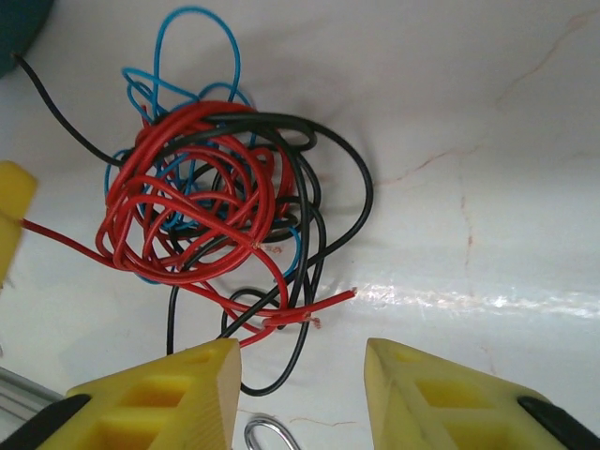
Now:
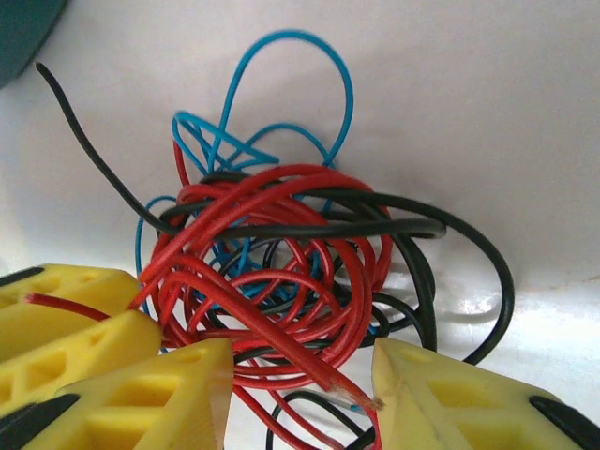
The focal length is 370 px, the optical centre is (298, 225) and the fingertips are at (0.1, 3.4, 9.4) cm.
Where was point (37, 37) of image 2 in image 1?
[29, 33]
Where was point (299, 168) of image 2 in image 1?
[211, 102]
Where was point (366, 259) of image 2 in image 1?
[266, 161]
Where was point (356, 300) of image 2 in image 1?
[261, 189]
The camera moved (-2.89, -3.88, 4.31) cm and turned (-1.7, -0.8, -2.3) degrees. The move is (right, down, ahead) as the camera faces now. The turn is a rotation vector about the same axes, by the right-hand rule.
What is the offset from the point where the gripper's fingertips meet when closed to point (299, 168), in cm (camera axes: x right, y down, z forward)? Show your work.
In image 1: (211, 102)
Lens distortion: small
Without the rotation = (211, 102) rotated by (1.7, 0.8, 2.3) degrees = (221, 87)
Parallax in y = 87 − 168 = -81 px
Pixels from centre = 87 − 225 = -138 px
Depth = (focal length × move down − pixels from centre × move ahead) / parallax = (370 × (-3.88) − (-138) × 4.31) / (-81) = (-1435.6 − (-594.78)) / (-81) = -840.82 / (-81) = 10.4 cm
Right of the camera = (x − centre x) × depth / focal length = (299 − 298) × 10.4 / 370 = 0.0 cm
Down from the camera = (y − centre y) × depth / focal length = (168 − 225) × 10.4 / 370 = -1.6 cm
Offset = (right, down, depth) − fingertips = (0.0, -1.6, 10.4) − (0.1, 3.4, 9.4) = (-0.1, -5.0, 1.0) cm
Between the fingers? no
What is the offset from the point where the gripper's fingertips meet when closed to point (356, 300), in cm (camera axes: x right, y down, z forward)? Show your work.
In image 1: (261, 189)
Lens distortion: small
Without the rotation = (261, 189) rotated by (1.7, 0.8, 2.3) degrees = (268, 177)
Parallax in y = 177 − 300 = -123 px
Pixels from centre = 177 − 225 = -48 px
Depth = (focal length × move down − pixels from centre × move ahead) / parallax = (370 × (-3.88) − (-48) × 4.31) / (-123) = (-1435.6 − (-206.88)) / (-123) = -1228.72 / (-123) = 10.0 cm
Right of the camera = (x − centre x) × depth / focal length = (356 − 298) × 10.0 / 370 = 1.6 cm
Down from the camera = (y − centre y) × depth / focal length = (300 − 225) × 10.0 / 370 = 2.0 cm
Offset = (right, down, depth) − fingertips = (1.6, 2.0, 10.0) − (0.1, 3.4, 9.4) = (1.5, -1.4, 0.6) cm
Between the fingers? maybe
